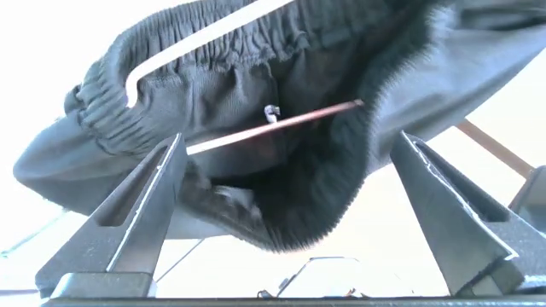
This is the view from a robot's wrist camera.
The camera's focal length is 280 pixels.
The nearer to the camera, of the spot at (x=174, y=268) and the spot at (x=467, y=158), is the spot at (x=174, y=268).
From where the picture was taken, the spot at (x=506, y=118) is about 48.1 inches away.
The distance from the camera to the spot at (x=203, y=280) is 44.3 inches.
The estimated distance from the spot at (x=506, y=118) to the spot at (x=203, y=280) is 58.8 inches.
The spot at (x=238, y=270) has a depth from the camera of 44.9 inches.
